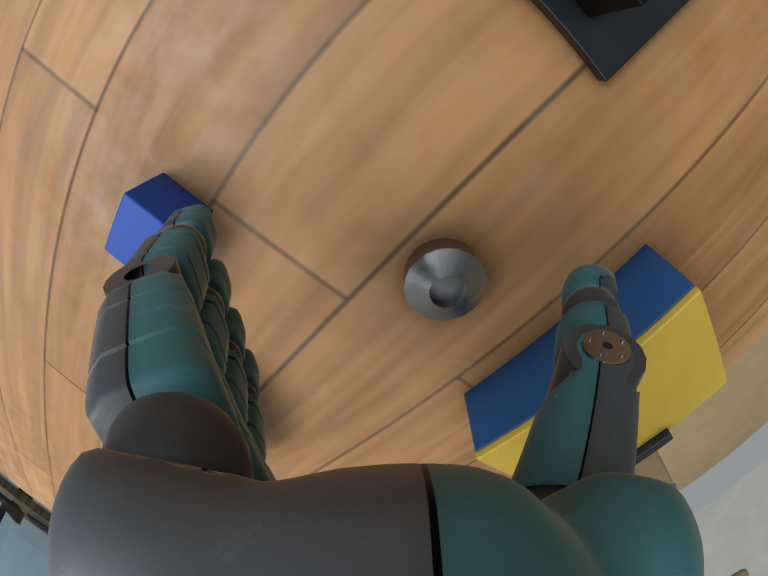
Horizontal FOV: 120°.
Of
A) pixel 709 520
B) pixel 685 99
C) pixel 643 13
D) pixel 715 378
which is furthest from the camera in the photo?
pixel 709 520

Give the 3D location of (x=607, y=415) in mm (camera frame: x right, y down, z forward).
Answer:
(60, 34, 82)

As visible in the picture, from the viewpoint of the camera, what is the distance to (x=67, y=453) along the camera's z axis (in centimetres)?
48.9

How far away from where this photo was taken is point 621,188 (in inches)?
9.16

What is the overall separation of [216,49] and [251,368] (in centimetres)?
20.4

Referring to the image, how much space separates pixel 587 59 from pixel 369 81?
144mm

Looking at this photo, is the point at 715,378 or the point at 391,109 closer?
the point at 391,109

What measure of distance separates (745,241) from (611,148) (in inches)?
8.65

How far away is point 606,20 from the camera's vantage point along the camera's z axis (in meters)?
0.161

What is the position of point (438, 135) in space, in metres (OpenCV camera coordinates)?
(0.035, -0.098, 0.221)

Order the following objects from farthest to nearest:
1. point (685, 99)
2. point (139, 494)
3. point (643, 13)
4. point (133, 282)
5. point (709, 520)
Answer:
point (709, 520)
point (685, 99)
point (643, 13)
point (133, 282)
point (139, 494)

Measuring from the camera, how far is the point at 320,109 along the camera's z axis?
21.3 cm

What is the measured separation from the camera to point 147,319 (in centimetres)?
6.5

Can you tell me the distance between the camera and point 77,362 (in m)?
0.342

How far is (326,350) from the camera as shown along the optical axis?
1.031ft

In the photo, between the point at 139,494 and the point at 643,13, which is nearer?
the point at 139,494

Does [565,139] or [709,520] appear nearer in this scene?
[565,139]

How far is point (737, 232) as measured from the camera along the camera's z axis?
0.243 m

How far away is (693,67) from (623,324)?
0.798 ft

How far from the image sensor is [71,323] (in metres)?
0.309

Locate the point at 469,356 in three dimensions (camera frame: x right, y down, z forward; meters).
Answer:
(0.076, 0.061, 0.316)

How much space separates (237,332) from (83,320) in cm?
29.2

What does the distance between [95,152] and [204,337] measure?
0.887 feet
